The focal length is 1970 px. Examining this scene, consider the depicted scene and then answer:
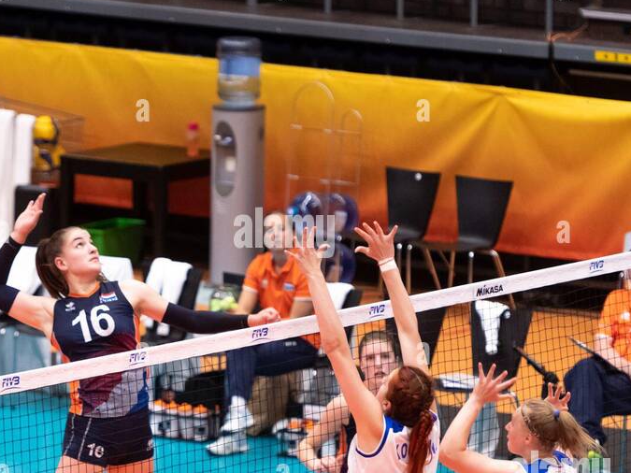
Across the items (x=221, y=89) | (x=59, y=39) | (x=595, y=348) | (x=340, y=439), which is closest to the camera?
(x=340, y=439)

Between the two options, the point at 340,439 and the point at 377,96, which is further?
the point at 377,96

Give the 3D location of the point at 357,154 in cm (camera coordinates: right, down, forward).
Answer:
(36, -70, 1676)

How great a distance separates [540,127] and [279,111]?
7.75 ft

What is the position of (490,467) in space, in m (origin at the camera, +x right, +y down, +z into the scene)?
(0.69, 0.91, 7.72)

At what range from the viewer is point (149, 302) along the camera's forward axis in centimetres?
916

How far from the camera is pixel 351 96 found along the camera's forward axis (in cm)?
1674

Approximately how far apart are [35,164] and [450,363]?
502cm

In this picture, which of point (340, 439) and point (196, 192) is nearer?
point (340, 439)

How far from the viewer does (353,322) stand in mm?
9099

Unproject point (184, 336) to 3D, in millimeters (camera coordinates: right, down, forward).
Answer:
(-940, 715, 14108)

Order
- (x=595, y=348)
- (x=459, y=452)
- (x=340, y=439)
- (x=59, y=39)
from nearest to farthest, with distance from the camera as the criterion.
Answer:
1. (x=459, y=452)
2. (x=340, y=439)
3. (x=595, y=348)
4. (x=59, y=39)

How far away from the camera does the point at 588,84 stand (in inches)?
667

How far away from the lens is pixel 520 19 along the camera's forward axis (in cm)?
1907

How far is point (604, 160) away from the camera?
15726mm

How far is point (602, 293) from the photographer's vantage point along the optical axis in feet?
49.8

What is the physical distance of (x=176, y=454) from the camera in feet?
42.2

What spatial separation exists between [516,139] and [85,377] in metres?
8.22

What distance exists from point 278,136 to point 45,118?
2.02 meters

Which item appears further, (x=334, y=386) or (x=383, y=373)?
(x=334, y=386)

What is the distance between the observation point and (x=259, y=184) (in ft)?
52.6

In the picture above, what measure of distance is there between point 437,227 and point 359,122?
111cm

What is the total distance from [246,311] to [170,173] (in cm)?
392
